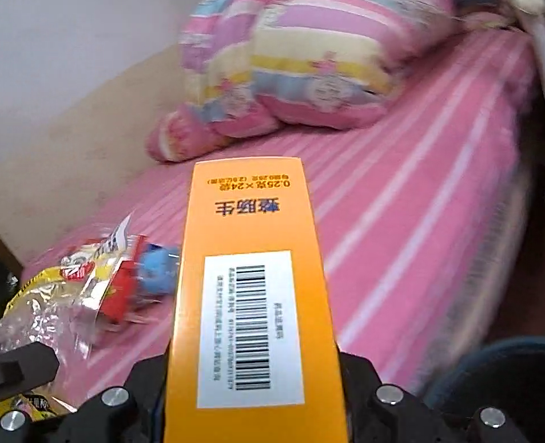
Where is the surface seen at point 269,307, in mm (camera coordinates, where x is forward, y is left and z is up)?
(92, 1, -23)

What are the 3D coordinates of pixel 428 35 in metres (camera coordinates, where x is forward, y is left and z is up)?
(0.756, -0.406, 0.483)

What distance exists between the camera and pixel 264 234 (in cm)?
11.0

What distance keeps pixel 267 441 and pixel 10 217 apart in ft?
6.575

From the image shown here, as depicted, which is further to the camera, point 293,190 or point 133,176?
point 133,176

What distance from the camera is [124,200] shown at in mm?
1322

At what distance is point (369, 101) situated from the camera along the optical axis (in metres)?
0.656

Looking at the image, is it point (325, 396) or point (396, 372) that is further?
point (396, 372)

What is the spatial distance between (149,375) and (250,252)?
47 mm

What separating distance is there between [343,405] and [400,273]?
34.7 centimetres

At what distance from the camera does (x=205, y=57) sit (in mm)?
839

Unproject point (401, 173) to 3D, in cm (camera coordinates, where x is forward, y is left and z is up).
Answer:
(47.7, -18.5, 7.0)

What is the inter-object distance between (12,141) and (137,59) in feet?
2.967

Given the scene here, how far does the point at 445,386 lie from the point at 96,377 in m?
0.454

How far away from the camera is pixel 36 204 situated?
159.8 cm

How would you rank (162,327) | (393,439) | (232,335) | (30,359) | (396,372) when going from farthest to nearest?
(162,327)
(396,372)
(30,359)
(232,335)
(393,439)

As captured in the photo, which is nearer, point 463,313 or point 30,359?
point 30,359

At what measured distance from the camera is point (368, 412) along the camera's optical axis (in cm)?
7.2

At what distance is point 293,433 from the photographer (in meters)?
0.066

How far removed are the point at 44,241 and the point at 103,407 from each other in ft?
6.488

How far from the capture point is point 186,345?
84 millimetres

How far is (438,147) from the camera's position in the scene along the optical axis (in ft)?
1.658

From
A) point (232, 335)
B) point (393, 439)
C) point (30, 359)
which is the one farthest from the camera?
point (30, 359)
